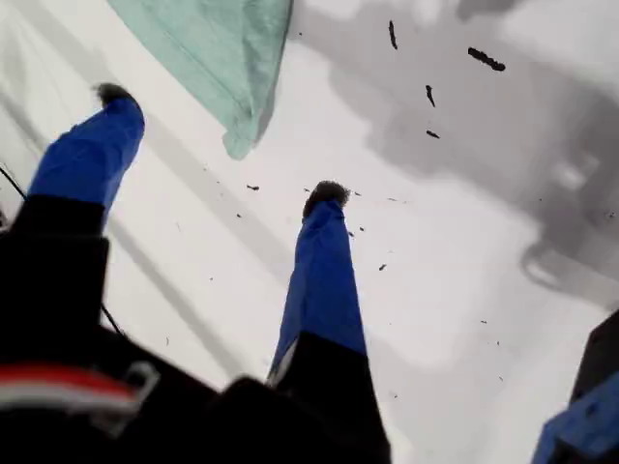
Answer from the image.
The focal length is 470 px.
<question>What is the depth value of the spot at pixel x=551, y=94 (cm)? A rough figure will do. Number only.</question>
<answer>15</answer>
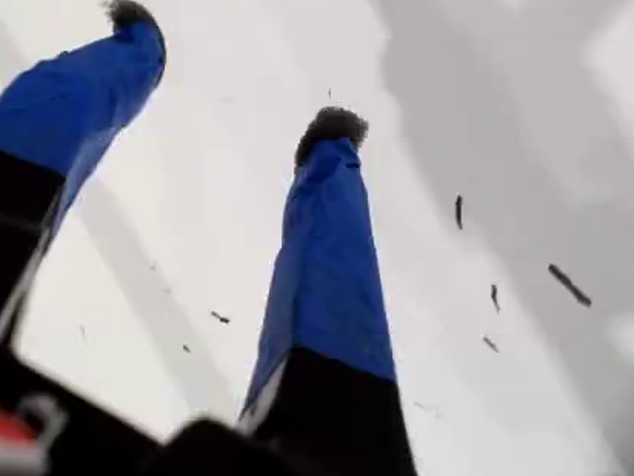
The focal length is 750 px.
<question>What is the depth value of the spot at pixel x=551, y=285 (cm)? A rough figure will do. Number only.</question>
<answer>23</answer>
